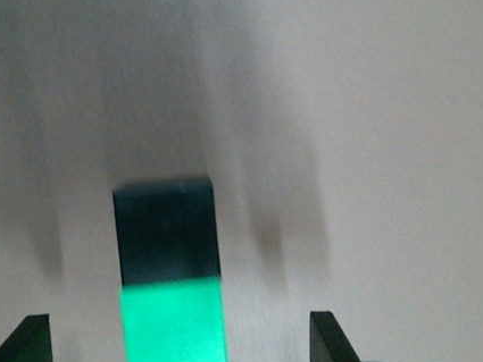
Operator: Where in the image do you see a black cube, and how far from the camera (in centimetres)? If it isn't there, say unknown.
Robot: (167, 228), 14 cm
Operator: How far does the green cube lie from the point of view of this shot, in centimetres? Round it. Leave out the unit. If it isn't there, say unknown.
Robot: 14
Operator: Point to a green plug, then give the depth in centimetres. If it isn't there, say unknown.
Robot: unknown
